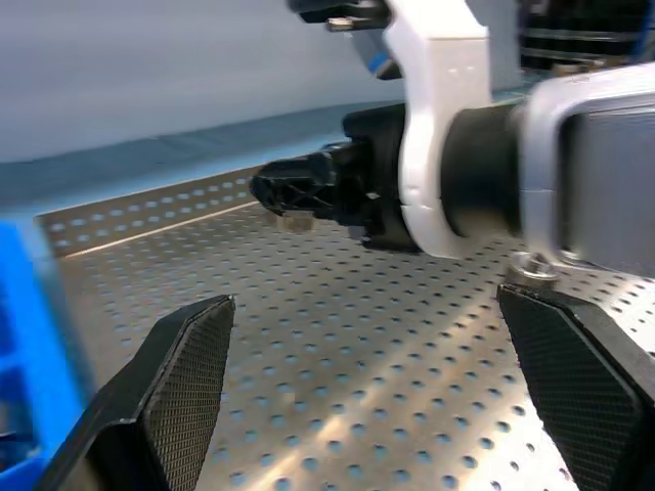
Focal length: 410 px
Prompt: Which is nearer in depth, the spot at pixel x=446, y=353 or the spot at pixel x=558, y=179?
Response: The spot at pixel x=558, y=179

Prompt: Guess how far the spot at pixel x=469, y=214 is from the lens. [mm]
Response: Approximately 134 mm

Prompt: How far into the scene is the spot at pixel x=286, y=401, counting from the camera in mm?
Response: Approximately 221 mm

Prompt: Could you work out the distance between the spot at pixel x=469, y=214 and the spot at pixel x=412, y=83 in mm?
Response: Approximately 48 mm

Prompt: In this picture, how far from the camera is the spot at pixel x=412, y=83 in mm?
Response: Approximately 136 mm

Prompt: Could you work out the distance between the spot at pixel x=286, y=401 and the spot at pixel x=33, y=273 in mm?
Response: Approximately 161 mm

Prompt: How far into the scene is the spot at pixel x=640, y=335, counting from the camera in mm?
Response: Approximately 276 mm

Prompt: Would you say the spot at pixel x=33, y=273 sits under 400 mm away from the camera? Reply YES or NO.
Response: YES

